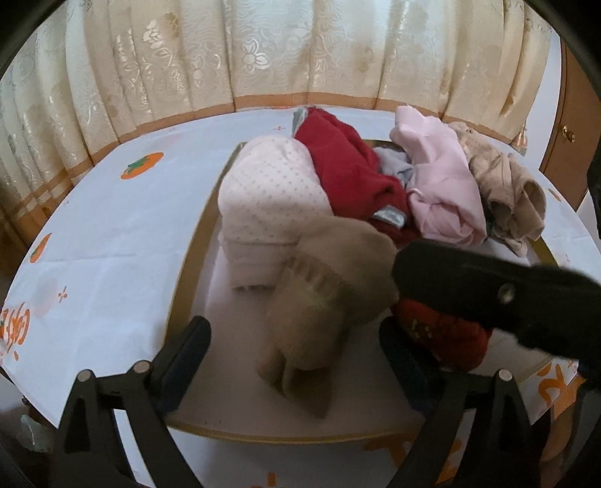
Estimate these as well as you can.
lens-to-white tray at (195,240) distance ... 131 millimetres
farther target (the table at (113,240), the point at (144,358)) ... the table at (113,240)
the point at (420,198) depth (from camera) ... 120 millimetres
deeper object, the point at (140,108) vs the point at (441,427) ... the point at (140,108)
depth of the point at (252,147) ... 122 millimetres
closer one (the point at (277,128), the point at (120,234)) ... the point at (120,234)
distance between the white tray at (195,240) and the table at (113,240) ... 119 millimetres
